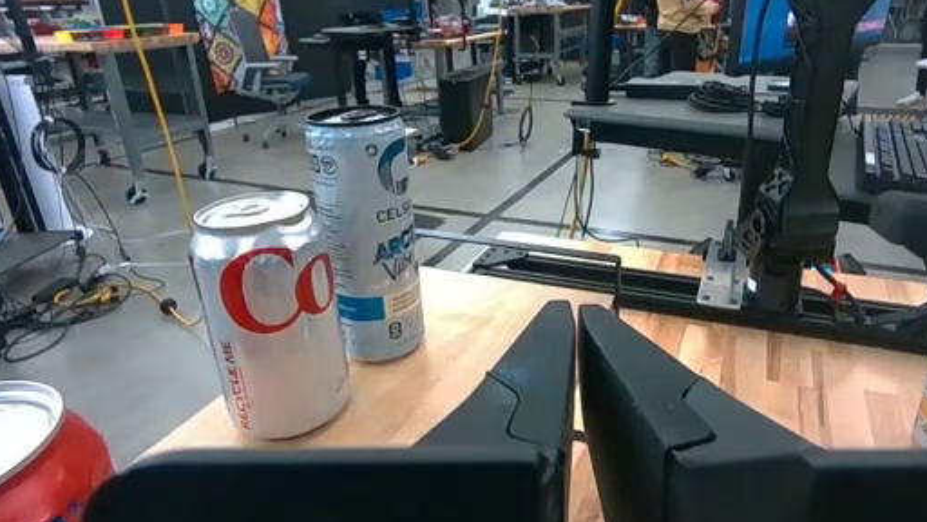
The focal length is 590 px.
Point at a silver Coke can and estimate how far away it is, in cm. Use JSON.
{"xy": [270, 338], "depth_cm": 28.0}
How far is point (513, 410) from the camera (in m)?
0.065
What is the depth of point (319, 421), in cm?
30.9
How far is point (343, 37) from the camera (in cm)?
364.4
